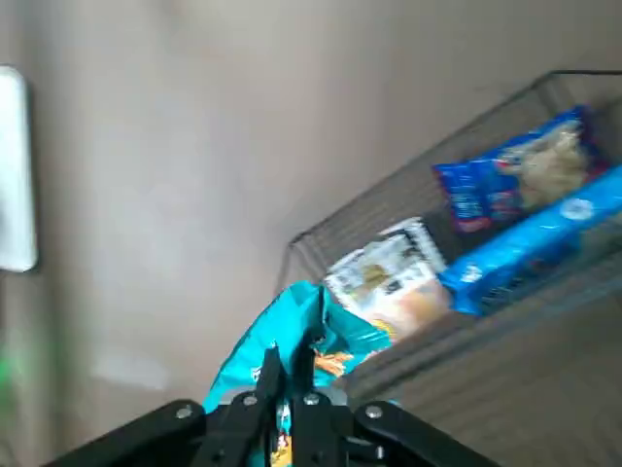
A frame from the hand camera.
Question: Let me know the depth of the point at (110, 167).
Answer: around 26.3 inches

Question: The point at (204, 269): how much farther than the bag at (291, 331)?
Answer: around 20.3 inches

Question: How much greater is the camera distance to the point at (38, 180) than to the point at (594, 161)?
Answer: around 9.7 inches

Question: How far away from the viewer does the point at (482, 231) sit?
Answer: around 20.1 inches

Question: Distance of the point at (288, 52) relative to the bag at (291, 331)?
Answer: around 20.3 inches

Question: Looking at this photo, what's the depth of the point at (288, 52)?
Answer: around 22.0 inches

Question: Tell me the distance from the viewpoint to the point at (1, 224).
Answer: around 29.0 inches

